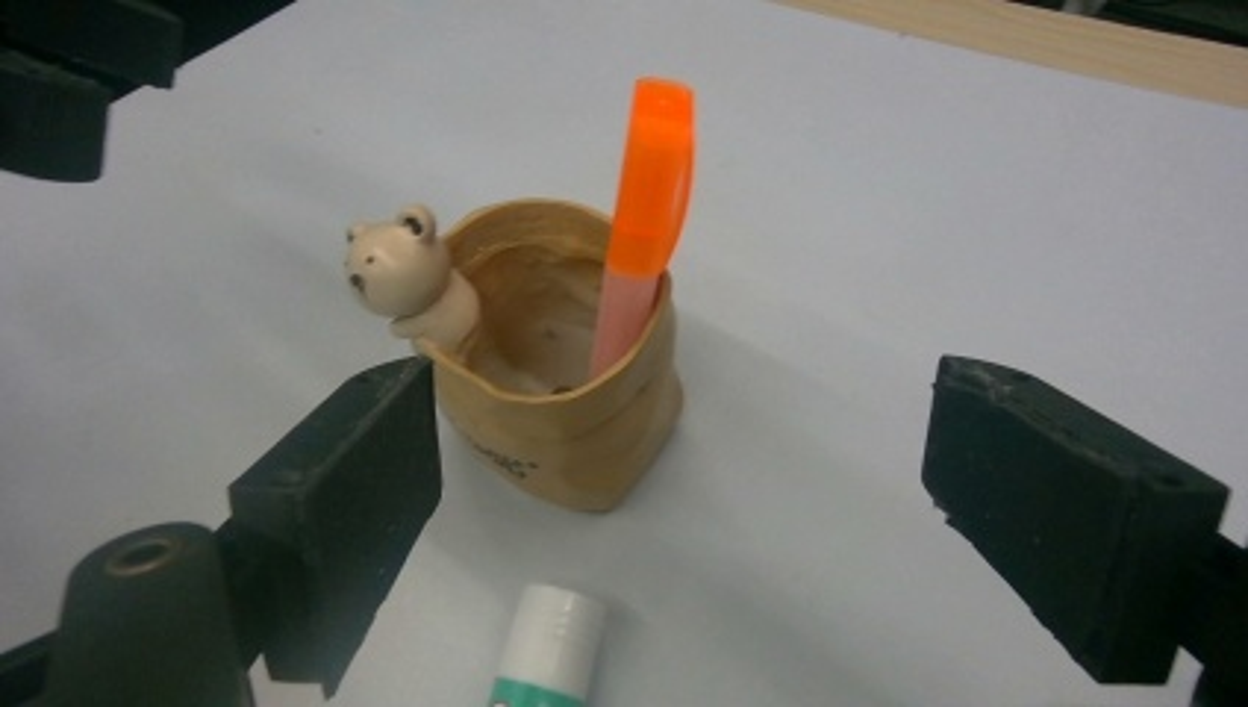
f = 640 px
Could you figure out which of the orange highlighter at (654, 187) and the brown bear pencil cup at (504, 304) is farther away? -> The brown bear pencil cup
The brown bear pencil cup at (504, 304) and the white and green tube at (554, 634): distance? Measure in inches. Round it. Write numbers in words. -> Four inches
